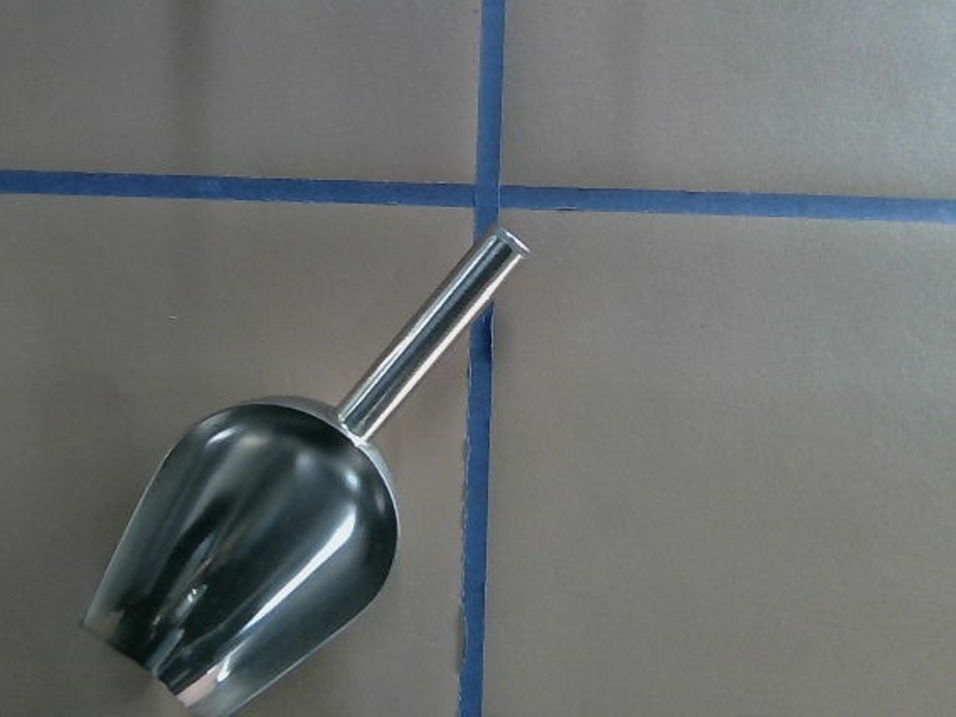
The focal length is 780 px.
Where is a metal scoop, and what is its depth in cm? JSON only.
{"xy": [307, 482], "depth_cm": 30.5}
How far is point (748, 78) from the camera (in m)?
0.347
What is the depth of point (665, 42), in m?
0.346
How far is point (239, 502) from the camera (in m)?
0.304
